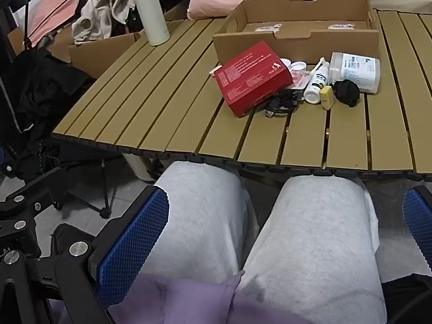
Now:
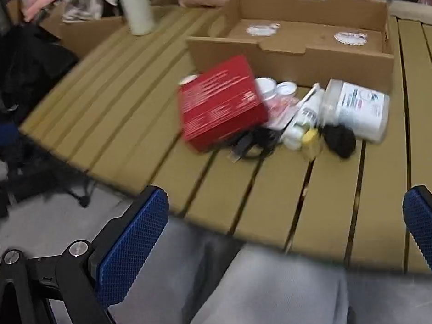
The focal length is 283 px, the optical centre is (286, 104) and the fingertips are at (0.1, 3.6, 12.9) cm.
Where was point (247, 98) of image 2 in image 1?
[276, 66]
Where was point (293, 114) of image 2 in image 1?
[309, 79]
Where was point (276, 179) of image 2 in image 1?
[304, 126]
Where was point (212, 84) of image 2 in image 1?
[242, 64]
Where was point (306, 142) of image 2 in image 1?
[323, 96]
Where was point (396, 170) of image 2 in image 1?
[394, 113]
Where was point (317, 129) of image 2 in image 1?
[329, 86]
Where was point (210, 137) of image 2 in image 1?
[248, 101]
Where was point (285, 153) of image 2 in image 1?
[307, 107]
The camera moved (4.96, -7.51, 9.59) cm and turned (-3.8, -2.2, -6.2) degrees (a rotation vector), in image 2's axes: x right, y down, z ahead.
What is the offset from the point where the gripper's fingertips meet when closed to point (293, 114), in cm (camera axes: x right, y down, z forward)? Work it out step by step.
Match in image 1: (309, 79)
Lens distortion: small
With the camera's turn undone = (309, 79) rotated by (3.8, 2.2, 6.2) degrees = (324, 63)
Parallax in y = 63 - 114 = -51 px
Pixels from centre = 63 - 104 = -41 px
Depth = (focal length × move down - pixels from centre × move ahead) / parallax = (283 × (-7.51) - (-41) × 9.59) / (-51) = (-2125.33 - (-393.19)) / (-51) = -1732.14 / (-51) = 34.0 cm
Right of the camera = (x - centre x) × depth / focal length = (293 - 286) × 34.0 / 283 = 0.8 cm
Down from the camera = (y - centre y) × depth / focal length = (114 - 104) × 34.0 / 283 = 1.2 cm
From the fingertips = (right, down, depth) - fingertips = (0.8, 1.2, 34.0) - (0.1, 3.6, 12.9) = (0.7, -2.4, 21.1) cm
Would the fingertips close on that exact spot? no
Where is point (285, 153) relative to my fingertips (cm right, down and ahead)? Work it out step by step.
Match in image 1: (307, 107)
Lens distortion: small
With the camera's turn undone = (307, 107) rotated by (3.8, 2.2, 6.2) degrees = (319, 91)
Parallax in y = 91 - 153 = -62 px
Pixels from centre = 91 - 104 = -13 px
Depth = (focal length × move down - pixels from centre × move ahead) / parallax = (283 × (-7.51) - (-13) × 9.59) / (-62) = (-2125.33 - (-124.67)) / (-62) = -2000.66 / (-62) = 32.3 cm
Right of the camera = (x - centre x) × depth / focal length = (285 - 286) × 32.3 / 283 = -0.1 cm
Down from the camera = (y - centre y) × depth / focal length = (153 - 104) × 32.3 / 283 = 5.6 cm
From the fingertips = (right, down, depth) - fingertips = (-0.1, 5.6, 32.3) - (0.1, 3.6, 12.9) = (-0.2, 2.0, 19.4) cm
Would the fingertips close on that exact spot? no
